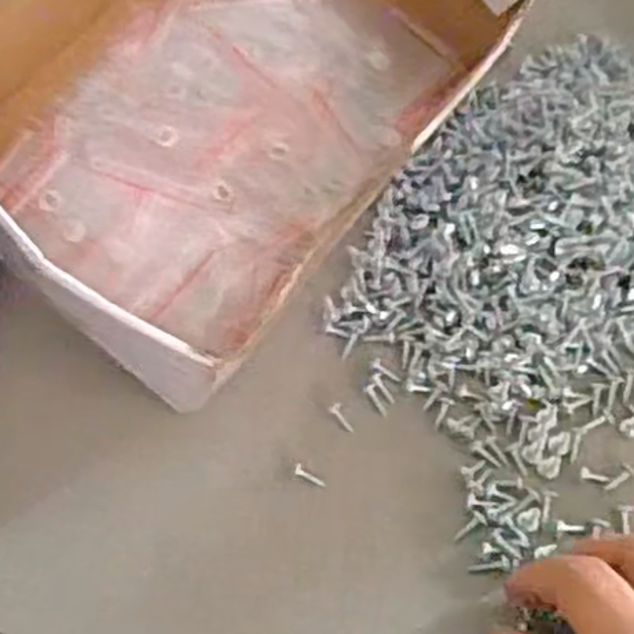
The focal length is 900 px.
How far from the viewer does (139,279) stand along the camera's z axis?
1.233 feet

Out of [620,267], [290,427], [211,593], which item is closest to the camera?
[211,593]

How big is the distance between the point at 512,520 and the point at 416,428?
54 millimetres

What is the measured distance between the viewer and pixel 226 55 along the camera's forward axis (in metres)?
0.441

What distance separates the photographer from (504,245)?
409mm

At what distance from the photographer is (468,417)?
381 mm

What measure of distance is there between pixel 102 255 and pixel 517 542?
20.5cm

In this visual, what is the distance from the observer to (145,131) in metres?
0.412

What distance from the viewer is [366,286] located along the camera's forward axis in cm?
41.2

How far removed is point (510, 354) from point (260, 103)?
6.40 inches

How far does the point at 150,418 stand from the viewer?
1.222ft

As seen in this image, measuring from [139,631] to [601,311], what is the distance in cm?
23.7

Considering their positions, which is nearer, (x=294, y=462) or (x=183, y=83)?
(x=294, y=462)

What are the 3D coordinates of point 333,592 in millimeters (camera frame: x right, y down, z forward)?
(6, 107, 342)

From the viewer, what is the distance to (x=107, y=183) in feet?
1.300

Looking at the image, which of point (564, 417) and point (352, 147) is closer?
point (564, 417)

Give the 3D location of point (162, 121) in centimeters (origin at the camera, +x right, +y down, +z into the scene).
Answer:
(-7.0, -8.7, 41.6)

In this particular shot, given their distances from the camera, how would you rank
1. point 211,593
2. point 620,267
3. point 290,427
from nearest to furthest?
point 211,593 < point 290,427 < point 620,267

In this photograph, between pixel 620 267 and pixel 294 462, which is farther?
pixel 620 267

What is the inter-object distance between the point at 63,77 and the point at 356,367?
0.607ft

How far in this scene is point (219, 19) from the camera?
0.447 m

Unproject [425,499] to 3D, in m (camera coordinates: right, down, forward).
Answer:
(0.043, 0.074, 0.363)

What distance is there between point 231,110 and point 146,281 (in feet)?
0.327
